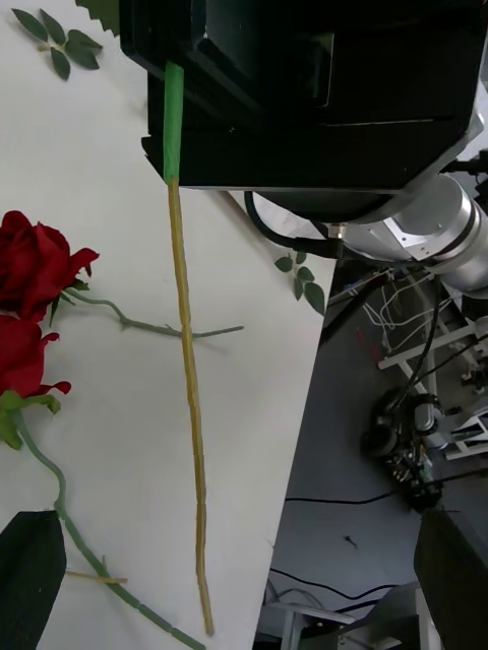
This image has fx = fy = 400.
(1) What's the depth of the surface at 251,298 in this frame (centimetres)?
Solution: 62.8 cm
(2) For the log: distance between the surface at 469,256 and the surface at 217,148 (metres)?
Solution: 0.277 m
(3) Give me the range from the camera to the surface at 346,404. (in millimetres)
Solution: 2263 mm
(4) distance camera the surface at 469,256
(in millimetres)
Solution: 335 mm
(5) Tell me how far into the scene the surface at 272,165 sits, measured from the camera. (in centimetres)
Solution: 13.6 cm
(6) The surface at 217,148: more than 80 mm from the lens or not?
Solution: Yes
